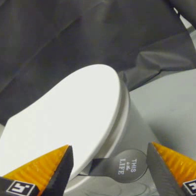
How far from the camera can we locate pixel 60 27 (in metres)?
0.765

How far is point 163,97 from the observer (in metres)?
0.763

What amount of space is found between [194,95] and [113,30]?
1.899ft

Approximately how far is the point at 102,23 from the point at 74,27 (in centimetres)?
15.3

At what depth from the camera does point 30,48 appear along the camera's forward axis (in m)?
0.800

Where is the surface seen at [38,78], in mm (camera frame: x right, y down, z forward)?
(-371, -133, 930)

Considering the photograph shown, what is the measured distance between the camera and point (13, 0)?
0.591 meters

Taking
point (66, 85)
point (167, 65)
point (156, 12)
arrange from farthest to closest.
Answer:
1. point (167, 65)
2. point (156, 12)
3. point (66, 85)

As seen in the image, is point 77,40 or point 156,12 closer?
point 156,12

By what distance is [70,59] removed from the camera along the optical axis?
2.947ft

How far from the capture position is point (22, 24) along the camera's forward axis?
69.9 cm

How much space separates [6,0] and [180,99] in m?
1.078

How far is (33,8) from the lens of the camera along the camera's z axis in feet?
2.156

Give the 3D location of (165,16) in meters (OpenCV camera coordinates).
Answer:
(0.350, -0.486, 0.667)

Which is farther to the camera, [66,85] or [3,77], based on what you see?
[3,77]

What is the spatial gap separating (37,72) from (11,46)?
0.252 metres

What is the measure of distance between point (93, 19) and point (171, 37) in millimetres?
447

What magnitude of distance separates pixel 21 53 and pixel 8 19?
0.250 m

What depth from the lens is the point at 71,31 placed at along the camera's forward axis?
0.792 m

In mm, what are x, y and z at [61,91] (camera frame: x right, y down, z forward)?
(-94, -19, 398)

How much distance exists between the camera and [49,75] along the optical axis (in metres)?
0.937

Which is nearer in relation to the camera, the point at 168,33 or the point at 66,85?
the point at 66,85

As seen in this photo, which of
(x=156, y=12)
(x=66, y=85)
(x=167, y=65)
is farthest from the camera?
(x=167, y=65)
